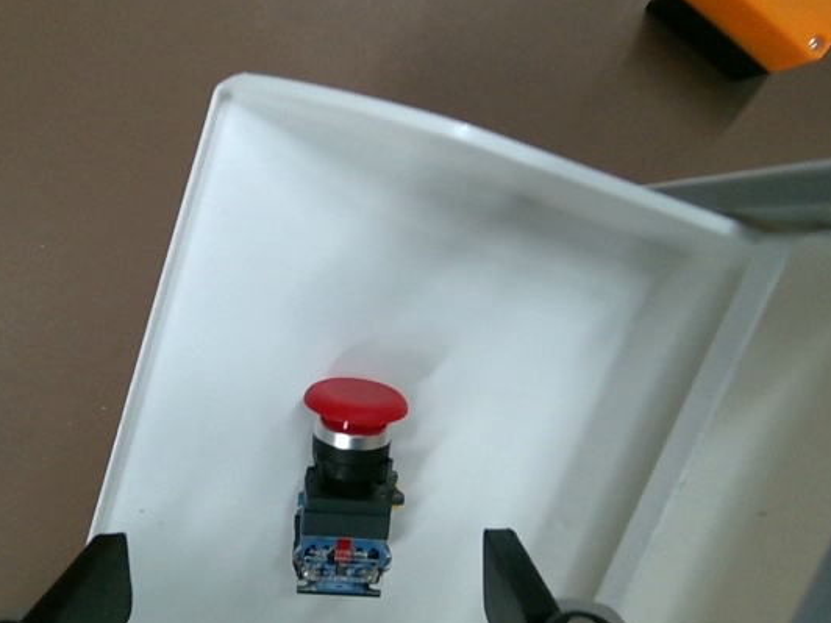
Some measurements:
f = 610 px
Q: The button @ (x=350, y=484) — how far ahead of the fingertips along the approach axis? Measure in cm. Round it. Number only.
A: 6
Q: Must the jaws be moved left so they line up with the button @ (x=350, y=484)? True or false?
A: False.
